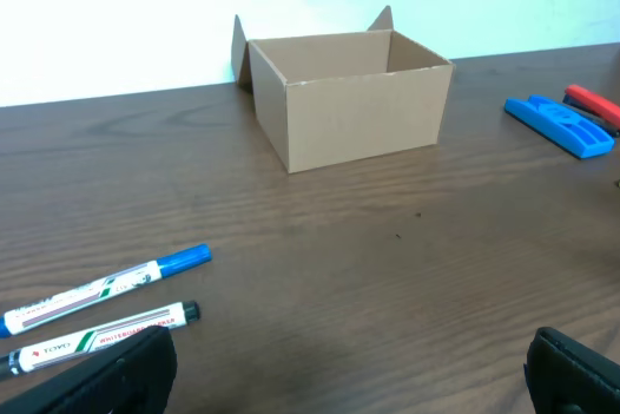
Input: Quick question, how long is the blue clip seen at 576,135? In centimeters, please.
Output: Approximately 12.1 cm.
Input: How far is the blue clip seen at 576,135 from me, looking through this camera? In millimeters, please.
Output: The depth is 465 mm.
